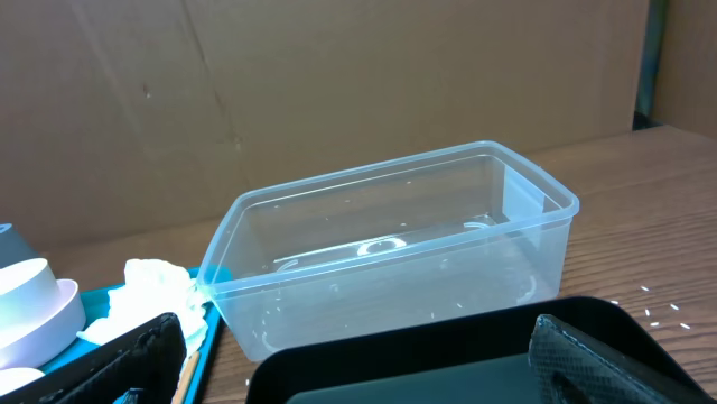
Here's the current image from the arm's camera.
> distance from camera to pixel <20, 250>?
50.7 cm
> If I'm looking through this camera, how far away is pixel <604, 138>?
61.0 cm
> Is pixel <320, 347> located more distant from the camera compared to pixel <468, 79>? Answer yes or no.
No
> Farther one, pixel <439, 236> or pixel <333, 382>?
Pixel <439, 236>
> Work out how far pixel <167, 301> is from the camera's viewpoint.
38.7 cm
